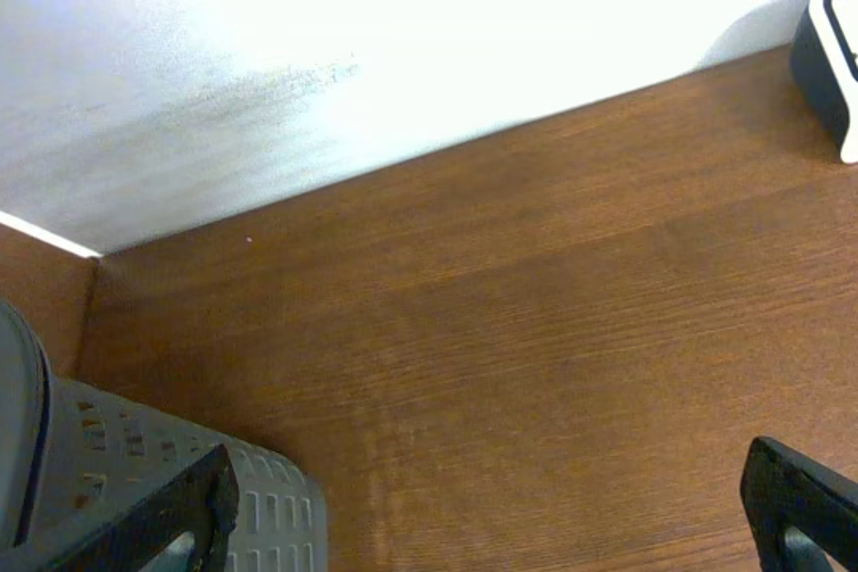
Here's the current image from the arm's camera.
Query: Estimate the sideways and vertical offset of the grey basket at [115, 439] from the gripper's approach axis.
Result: It's 6.8 inches left and 3.7 inches down in the gripper's frame.
